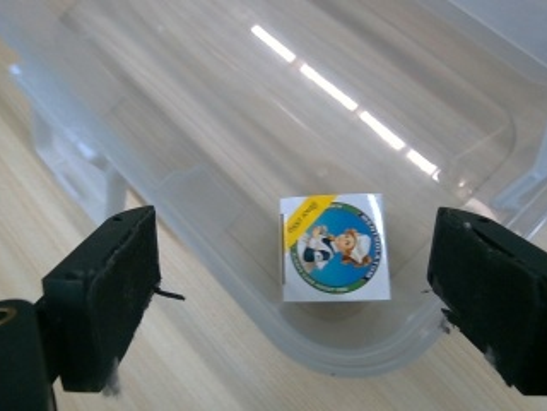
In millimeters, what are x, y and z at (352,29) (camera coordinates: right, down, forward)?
(54, -119, 254)

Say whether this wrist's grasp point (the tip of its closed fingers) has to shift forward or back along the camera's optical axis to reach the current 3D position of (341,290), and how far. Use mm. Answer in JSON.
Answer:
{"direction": "forward", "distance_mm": 41}

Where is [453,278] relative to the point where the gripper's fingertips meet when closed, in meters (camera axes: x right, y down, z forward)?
(0.037, 0.010, -0.025)

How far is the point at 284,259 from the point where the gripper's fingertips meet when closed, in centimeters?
5.0

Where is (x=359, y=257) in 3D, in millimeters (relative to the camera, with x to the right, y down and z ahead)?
(36, 22, 156)

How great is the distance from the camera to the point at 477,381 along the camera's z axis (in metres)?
0.20

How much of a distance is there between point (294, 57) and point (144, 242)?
205 mm

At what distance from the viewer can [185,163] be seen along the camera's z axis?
24.4cm

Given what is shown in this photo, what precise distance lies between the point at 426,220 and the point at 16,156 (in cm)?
27.9

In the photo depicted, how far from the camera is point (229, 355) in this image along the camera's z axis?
0.713ft

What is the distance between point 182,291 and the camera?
0.23m

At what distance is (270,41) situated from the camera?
25.8 cm

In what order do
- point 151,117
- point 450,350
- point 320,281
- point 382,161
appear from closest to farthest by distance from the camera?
1. point 320,281
2. point 450,350
3. point 382,161
4. point 151,117

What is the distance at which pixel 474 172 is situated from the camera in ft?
0.74

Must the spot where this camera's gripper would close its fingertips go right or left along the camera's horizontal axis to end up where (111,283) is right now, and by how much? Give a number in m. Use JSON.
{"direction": "left", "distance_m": 0.036}

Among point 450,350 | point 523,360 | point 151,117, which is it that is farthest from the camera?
point 151,117

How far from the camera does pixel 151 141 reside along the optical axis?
9.85 inches

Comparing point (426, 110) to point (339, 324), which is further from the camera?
point (426, 110)

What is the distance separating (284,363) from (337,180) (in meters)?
0.11

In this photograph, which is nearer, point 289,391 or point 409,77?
point 289,391

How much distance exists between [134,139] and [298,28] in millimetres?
137

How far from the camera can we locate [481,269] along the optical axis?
0.255 ft

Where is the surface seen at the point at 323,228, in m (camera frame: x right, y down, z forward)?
(0.021, 0.010, 0.160)

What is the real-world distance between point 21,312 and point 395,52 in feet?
0.83

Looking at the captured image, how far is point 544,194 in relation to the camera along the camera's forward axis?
0.718 feet

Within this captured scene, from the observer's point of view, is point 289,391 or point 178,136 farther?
point 178,136

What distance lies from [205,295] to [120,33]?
7.93 inches
